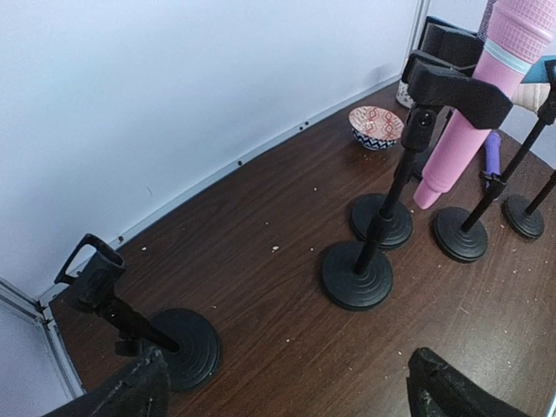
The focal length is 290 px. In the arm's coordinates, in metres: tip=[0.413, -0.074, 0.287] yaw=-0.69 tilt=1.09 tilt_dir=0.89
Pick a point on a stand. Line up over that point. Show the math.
Stand: at (186, 338)
Going straight down, the gripper lands at: (291, 399)
Gap right in the image ≈ -0.134 m
Gap up in the image ≈ 0.070 m
Image right, in the arm's axes = (cos(yaw), sin(yaw)) = (cos(-0.69), sin(-0.69)) = (0.771, -0.637)
Image up, in the arm's axes = (-sin(yaw), cos(yaw)) = (0.637, 0.771)
Move = gap right * image right + gap up * image up = -0.134 * (0.771, -0.637) + 0.070 * (0.637, 0.771) = (-0.059, 0.139) m
New position = tip + move = (0.413, -0.074) + (-0.059, 0.139) = (0.354, 0.065) m
Length of the move = sqrt((-0.059)^2 + 0.139^2) = 0.151 m
Lined up before the move (within 0.02 m)? 0.151 >= 0.02, so no
